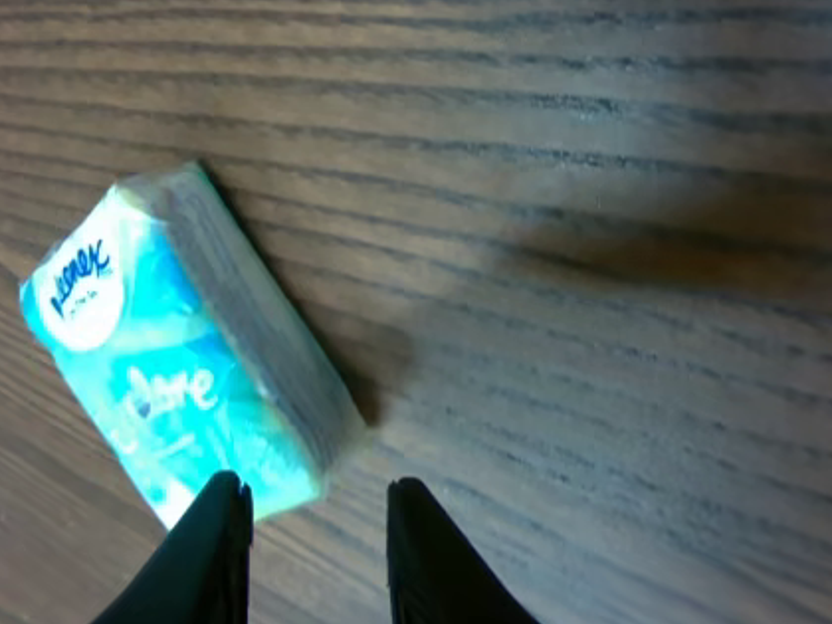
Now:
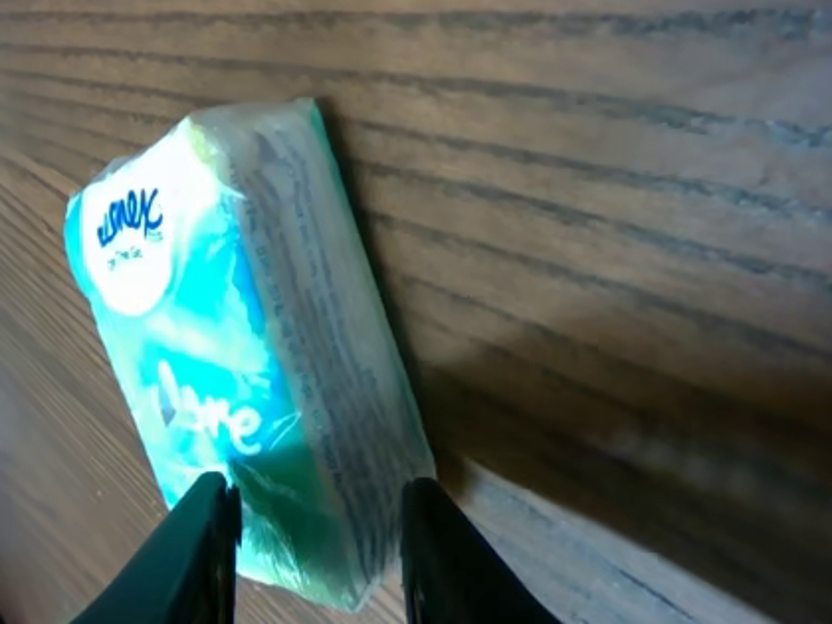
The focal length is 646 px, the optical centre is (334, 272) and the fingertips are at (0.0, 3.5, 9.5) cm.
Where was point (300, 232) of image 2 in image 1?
[210, 244]
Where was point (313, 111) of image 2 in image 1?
[197, 168]
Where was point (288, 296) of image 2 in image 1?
[212, 285]
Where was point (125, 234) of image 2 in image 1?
[80, 284]
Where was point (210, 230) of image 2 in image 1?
[148, 250]
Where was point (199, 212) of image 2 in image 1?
[137, 242]
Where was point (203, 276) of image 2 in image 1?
[148, 286]
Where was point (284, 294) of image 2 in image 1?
[209, 284]
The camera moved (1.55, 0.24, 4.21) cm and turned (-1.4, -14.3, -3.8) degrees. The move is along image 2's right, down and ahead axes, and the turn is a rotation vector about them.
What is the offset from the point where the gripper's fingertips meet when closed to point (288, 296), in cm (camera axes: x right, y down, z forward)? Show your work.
Same point in image 1: (212, 285)
Lens distortion: small
Without the rotation = (212, 285) rotated by (1.4, 14.3, 3.8) degrees = (375, 266)
Shift in x = 375 - 288 = 87 px
Pixels from centre = 375 - 334 = 41 px
Depth = (focal length · move right - pixels from centre · move ahead) / shift = (646 · 1.55 - 41 · 4.21) / 87 = (1001.3 - 172.61) / 87 = 828.69 / 87 = 9.5 cm
Right of the camera = (x - centre x) · depth / focal length = (288 - 334) · 9.5 / 646 = -0.7 cm
Down from the camera = (y - centre y) · depth / focal length = (296 - 272) · 9.5 / 646 = 0.4 cm
From the fingertips = (right, down, depth) - fingertips = (-0.7, 0.4, 9.5) - (0.0, 3.5, 9.5) = (-0.7, -3.1, 0.0) cm
If I closed now, would that point be between the fingertips? no
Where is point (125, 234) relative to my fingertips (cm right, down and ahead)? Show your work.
Same point in image 1: (80, 284)
Lens distortion: small
Without the rotation = (80, 284) rotated by (1.4, 14.3, 3.8) degrees = (253, 257)
Shift in x = 253 - 125 = 128 px
Pixels from centre = 253 - 334 = -81 px
Depth = (focal length · move right - pixels from centre · move ahead) / shift = (646 · 1.55 - (-81) · 4.21) / 128 = (1001.3 - (-341.01)) / 128 = 1342.31 / 128 = 10.5 cm
Right of the camera = (x - centre x) · depth / focal length = (125 - 334) · 10.5 / 646 = -3.4 cm
Down from the camera = (y - centre y) · depth / focal length = (234 - 272) · 10.5 / 646 = -0.6 cm
From the fingertips = (right, down, depth) - fingertips = (-3.4, -0.6, 10.5) - (0.0, 3.5, 9.5) = (-3.4, -4.1, 1.0) cm
If I closed now, would that point be between the fingertips? no
